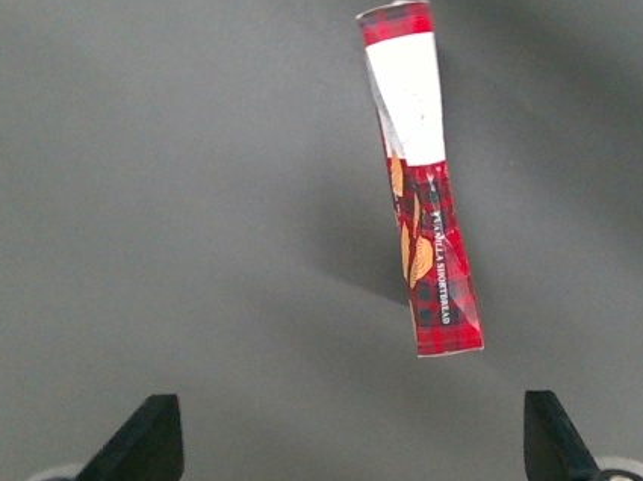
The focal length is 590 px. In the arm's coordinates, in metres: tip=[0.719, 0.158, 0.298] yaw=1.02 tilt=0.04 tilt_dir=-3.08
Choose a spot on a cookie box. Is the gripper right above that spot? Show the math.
Cookie box: at (418, 179)
Where the gripper would land: (383, 228)
Offset right in the picture ≈ 0.024 m
Offset up in the picture ≈ 0.047 m
Picture right, in the arm's axes = (cos(yaw), sin(yaw)) = (cos(1.02), sin(1.02)) = (0.523, 0.852)
Picture up, in the arm's axes = (-sin(yaw), cos(yaw)) = (-0.852, 0.523)
Move = offset right × picture right + offset up × picture up = 0.024 × (0.523, 0.852) + 0.047 × (-0.852, 0.523) = (-0.027, 0.045) m
Goal = tip + move = (0.719, 0.158) + (-0.027, 0.045) = (0.692, 0.203) m
Length of the move = √((-0.027)² + 0.045²) = 0.052 m
Lined up (within 0.02 m)? 0.052 ≥ 0.02, so no
